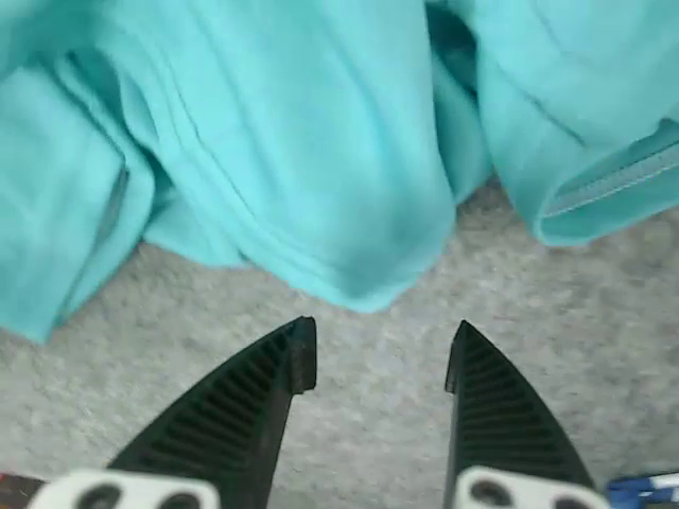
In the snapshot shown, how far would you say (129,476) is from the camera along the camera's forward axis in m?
0.074

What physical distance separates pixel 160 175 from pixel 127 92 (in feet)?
0.087

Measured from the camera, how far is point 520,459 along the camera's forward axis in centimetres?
8.2

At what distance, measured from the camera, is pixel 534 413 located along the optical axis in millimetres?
94

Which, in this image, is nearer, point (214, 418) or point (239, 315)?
point (214, 418)

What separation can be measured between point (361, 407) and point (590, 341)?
10.1 centimetres

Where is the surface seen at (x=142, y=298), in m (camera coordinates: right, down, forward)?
(-0.081, 0.017, 0.189)

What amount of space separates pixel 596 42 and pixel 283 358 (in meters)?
0.101

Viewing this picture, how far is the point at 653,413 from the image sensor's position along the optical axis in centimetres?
21.3

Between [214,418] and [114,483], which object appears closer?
[114,483]

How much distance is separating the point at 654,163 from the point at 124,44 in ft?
0.510

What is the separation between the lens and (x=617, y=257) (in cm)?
17.2

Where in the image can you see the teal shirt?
(319,159)

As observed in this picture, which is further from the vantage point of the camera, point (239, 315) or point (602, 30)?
point (239, 315)

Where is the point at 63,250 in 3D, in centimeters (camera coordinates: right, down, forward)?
(-9.5, -0.1, 15.9)

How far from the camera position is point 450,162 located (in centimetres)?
14.8

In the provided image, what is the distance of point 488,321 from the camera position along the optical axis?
0.622 ft

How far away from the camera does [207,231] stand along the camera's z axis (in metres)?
0.158
